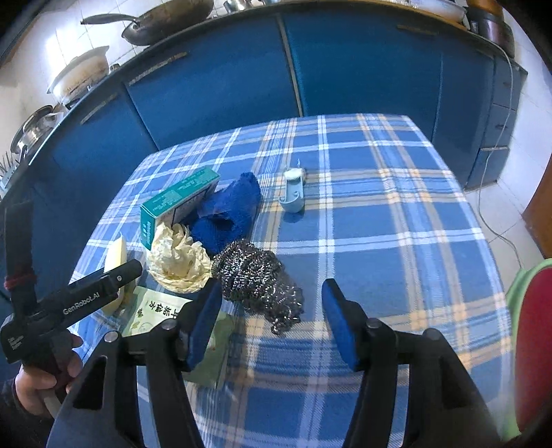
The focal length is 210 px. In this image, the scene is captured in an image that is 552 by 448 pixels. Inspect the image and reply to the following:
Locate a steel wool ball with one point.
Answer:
[255, 272]

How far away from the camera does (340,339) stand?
0.084m

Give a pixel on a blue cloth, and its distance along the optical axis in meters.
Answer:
[227, 210], 0.176 meters

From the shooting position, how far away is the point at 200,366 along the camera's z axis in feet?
0.356

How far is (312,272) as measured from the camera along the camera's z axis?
15.7 cm

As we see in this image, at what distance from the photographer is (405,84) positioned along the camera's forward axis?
396 millimetres

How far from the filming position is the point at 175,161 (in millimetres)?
352

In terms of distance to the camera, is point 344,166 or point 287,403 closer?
point 287,403

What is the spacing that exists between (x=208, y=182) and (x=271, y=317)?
0.438ft

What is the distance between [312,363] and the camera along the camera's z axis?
0.376 feet

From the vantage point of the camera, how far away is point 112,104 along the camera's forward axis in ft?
1.117

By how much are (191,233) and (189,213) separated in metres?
0.020

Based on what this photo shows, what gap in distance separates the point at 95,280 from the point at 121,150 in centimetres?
49.3

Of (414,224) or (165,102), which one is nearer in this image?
(414,224)

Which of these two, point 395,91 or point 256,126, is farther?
point 395,91

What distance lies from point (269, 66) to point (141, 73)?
0.967 ft

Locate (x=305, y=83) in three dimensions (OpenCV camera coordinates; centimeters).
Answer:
(7.3, -33.5, 40.6)

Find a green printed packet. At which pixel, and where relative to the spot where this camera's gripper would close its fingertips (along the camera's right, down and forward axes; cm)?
[156, 310], offset (-9.3, 2.8, 0.9)

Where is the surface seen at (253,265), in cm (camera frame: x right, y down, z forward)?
(-1.2, 2.3, 13.0)

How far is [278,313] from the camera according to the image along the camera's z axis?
125 millimetres
